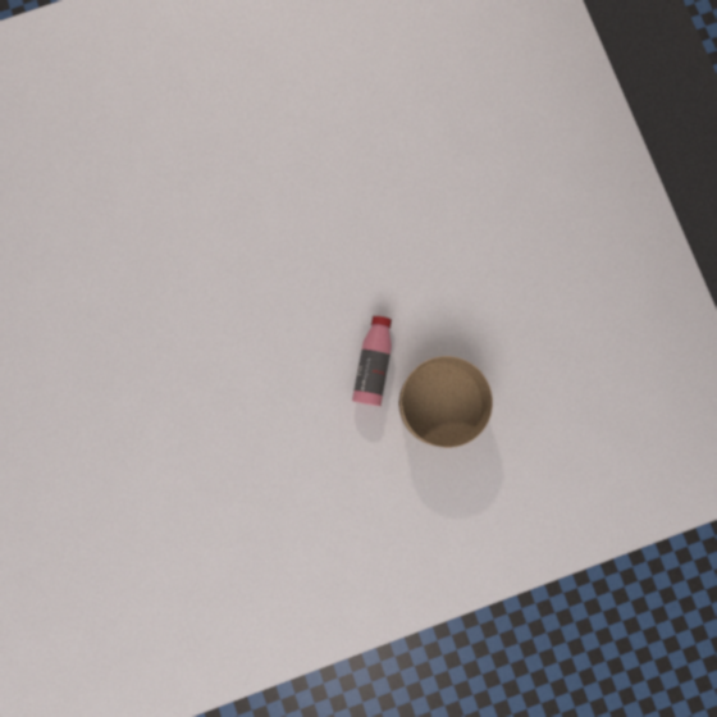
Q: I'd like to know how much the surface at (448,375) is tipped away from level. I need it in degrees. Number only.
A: 0
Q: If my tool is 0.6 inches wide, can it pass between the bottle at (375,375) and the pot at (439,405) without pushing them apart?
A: yes
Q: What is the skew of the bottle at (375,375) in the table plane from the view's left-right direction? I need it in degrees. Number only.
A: 79
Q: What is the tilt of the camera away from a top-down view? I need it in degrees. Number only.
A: 7
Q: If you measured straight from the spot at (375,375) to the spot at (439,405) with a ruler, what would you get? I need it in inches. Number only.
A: 4.3
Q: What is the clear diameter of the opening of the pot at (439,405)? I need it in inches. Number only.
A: 4.8
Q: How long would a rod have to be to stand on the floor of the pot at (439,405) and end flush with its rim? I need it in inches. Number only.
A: 2.8
